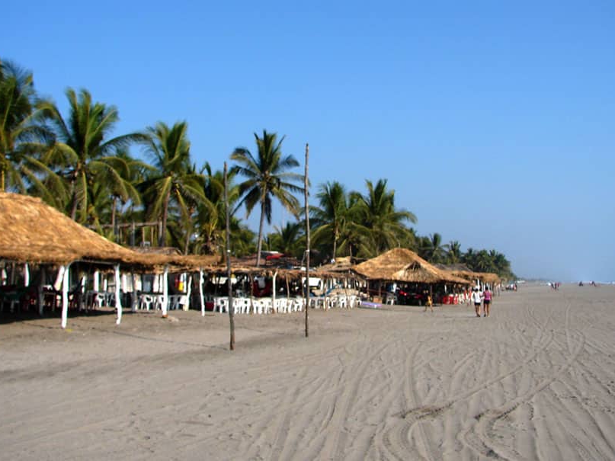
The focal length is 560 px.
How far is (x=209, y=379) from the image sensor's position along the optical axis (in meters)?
8.35

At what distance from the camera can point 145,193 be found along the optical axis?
1071 inches

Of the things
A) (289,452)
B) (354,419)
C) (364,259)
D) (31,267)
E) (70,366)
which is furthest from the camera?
(364,259)

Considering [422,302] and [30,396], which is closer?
[30,396]

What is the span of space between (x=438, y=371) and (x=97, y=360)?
598 centimetres

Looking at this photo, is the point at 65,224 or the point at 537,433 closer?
the point at 537,433

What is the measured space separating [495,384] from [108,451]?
5507 millimetres

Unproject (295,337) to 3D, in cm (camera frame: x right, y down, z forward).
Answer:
(-31, 276, 1430)

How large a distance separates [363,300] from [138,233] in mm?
18664

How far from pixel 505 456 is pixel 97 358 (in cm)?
775

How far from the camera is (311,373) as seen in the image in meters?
8.97

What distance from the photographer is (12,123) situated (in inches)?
794

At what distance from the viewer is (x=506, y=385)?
805cm

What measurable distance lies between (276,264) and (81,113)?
11.5 meters

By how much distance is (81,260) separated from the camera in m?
15.0

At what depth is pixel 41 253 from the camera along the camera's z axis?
13377mm

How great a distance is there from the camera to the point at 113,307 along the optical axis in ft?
77.7

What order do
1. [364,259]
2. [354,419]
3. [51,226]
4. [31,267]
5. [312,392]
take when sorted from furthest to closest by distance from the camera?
[364,259] → [31,267] → [51,226] → [312,392] → [354,419]

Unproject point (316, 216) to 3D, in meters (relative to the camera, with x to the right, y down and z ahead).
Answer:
(0.64, -0.96, 39.20)

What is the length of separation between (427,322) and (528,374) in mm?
11324

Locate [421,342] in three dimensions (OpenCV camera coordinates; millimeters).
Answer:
(2726, 2692, 13408)

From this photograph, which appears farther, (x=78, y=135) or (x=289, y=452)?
(x=78, y=135)

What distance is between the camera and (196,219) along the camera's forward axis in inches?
1393
